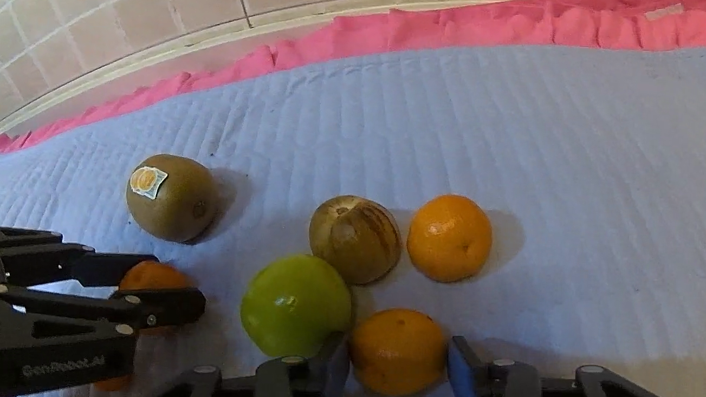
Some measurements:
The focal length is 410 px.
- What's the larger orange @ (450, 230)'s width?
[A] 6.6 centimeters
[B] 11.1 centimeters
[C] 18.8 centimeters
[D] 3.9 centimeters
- [D] 3.9 centimeters
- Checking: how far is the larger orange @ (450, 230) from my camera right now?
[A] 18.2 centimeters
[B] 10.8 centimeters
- [A] 18.2 centimeters
